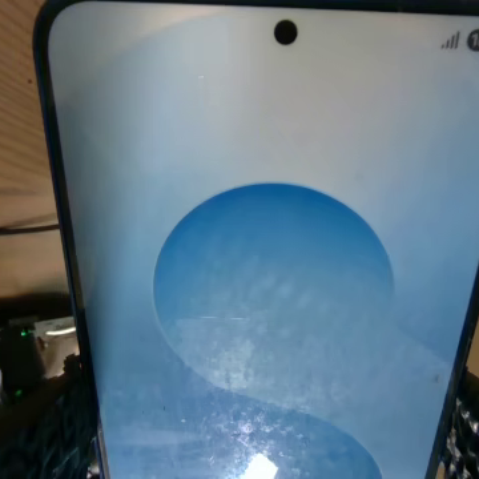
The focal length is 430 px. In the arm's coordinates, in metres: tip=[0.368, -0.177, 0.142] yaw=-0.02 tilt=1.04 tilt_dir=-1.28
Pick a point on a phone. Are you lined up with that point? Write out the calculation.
Phone: at (286, 135)
Spot straight below the gripper: (266, 393)
Offset right in the picture ≈ 0.023 m
Offset up in the picture ≈ 0.034 m
Picture right, in the arm's axes = (cos(yaw), sin(yaw)) = (cos(-0.02), sin(-0.02)) = (1.000, -0.020)
Picture up, in the arm's axes = (-sin(yaw), cos(yaw)) = (0.020, 1.000)
Move = offset right × picture right + offset up × picture up = 0.023 × (1.000, -0.020) + 0.034 × (0.020, 1.000) = (0.024, 0.034) m
New position = tip + move = (0.368, -0.177) + (0.024, 0.034) = (0.392, -0.143) m
Length of the move = √(0.024² + 0.034²) = 0.042 m
Lined up (within 0.02 m)? 0.042 ≥ 0.02, so no
